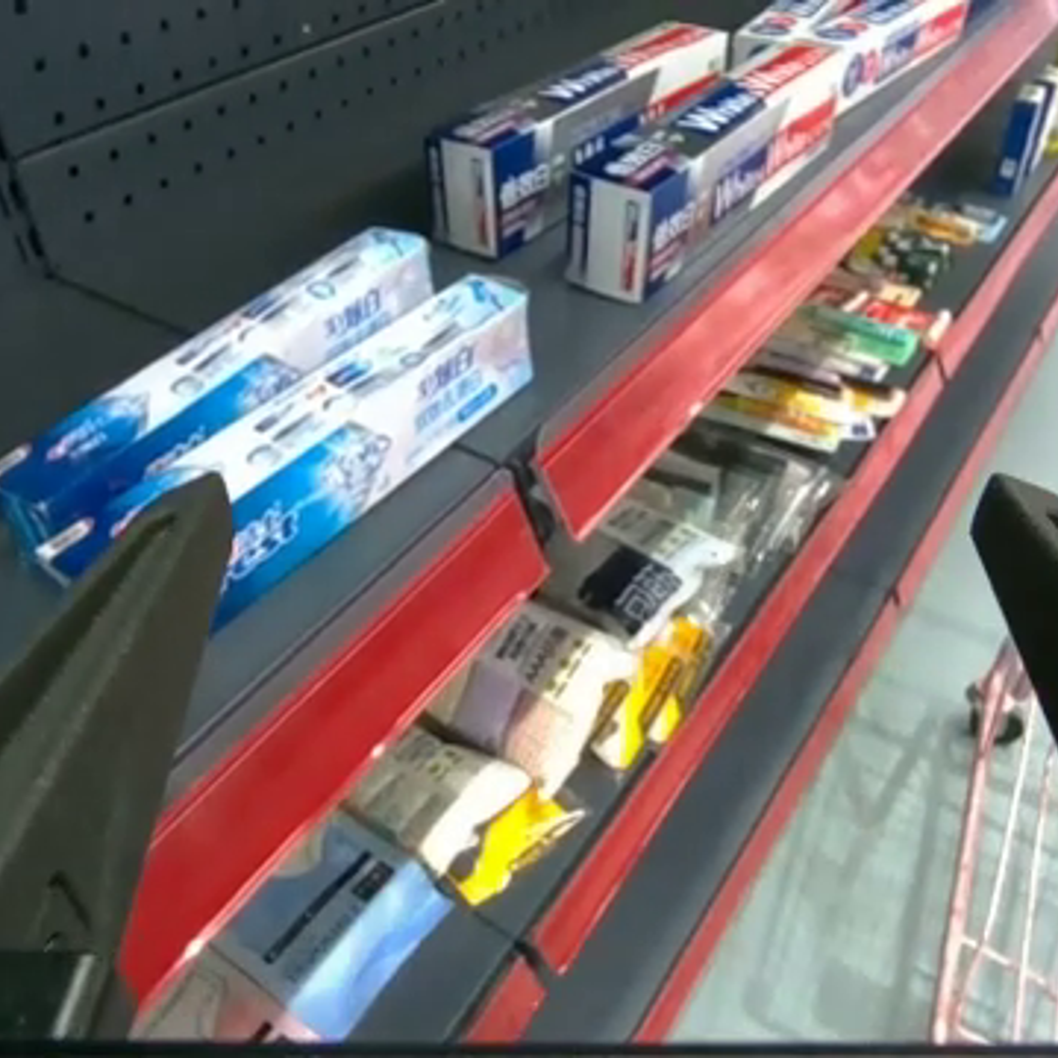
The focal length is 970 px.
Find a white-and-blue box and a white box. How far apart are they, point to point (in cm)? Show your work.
White-and-blue box: pixel (312, 459), depth ≈ 31.5 cm
White box: pixel (697, 171), depth ≈ 44.2 cm
Difference in the image plane ≈ 20.5 cm
Depth difference = 44.2 - 31.5 = 12.7 cm
Distance = sqrt(difference in the image plane^2 + depth difference^2) = sqrt(20.5^2 + 12.7^2) = 24.1 cm
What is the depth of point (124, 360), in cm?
44.5
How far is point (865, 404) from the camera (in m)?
1.091
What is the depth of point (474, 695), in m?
0.751
